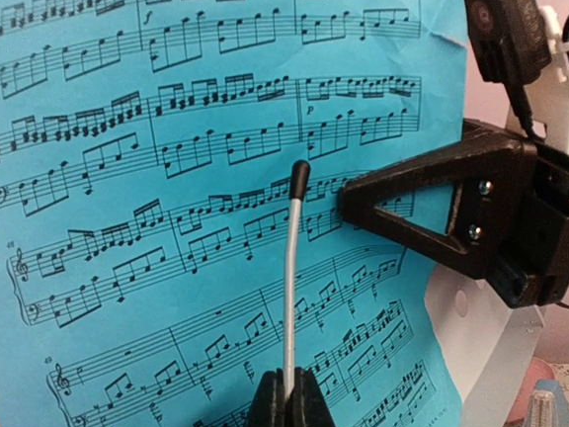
Query: Camera distance of the point at x=50, y=396, in centimeters?
Result: 7.8
Query: Need depth of the point at x=238, y=67 from the camera. Report lengths in centimeters.
Result: 10.2
Query: What's the depth of the point at x=466, y=173 in this frame, in centimeters?
Result: 12.2
Query: is the camera less than 10 cm away from the point at x=410, y=319
Write 1 for yes and 0 for no.
Result: 0
Query: How far does the point at x=220, y=359 lie from the point of view of this shot, in centimeters?
Result: 12.0
Query: distance camera the point at x=423, y=241
Report lengths in centimeters.
Result: 13.7
Query: camera to the point at x=126, y=395 distance pls
Report lengths in centimeters.
Result: 9.3
